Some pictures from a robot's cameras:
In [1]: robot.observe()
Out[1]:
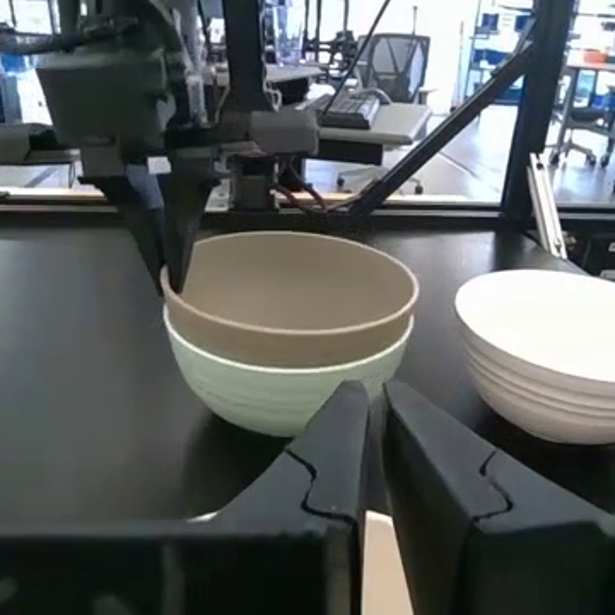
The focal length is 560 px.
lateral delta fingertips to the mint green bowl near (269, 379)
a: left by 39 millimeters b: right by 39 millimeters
a
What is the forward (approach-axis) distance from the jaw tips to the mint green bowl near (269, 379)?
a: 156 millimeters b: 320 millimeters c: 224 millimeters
a
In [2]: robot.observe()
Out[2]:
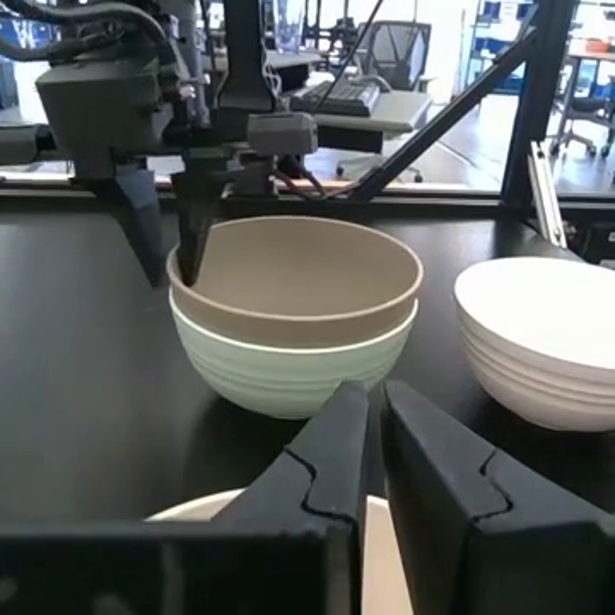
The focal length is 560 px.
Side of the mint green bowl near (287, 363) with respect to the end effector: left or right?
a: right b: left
b
